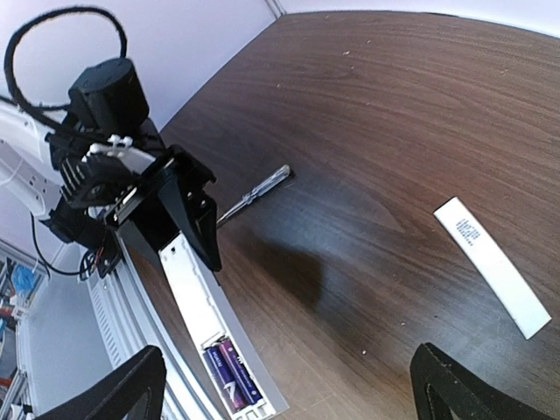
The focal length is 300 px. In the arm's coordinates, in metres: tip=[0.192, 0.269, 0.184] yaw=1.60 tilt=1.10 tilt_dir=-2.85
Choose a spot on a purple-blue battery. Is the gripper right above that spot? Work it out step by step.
Purple-blue battery: pixel (251, 394)
Spot straight below the gripper: (381, 376)
Error right in the picture ≈ -0.051 m
Error up in the picture ≈ -0.011 m
Picture right, in the arm's axes = (cos(yaw), sin(yaw)) = (cos(1.60), sin(1.60)) = (-0.029, 1.000)
Picture up, in the arm's axes = (-sin(yaw), cos(yaw)) = (-1.000, -0.029)
Move = error right * picture right + error up * picture up = -0.051 * (-0.029, 1.000) + (-0.011) * (-1.000, -0.029) = (0.012, -0.051) m
Goal = tip + move = (0.192, 0.269) + (0.012, -0.051) = (0.204, 0.218) m
Distance to move = sqrt(0.012^2 + (-0.051)^2) = 0.052 m
Lined up (within 0.02 m)? 0.052 >= 0.02, so no
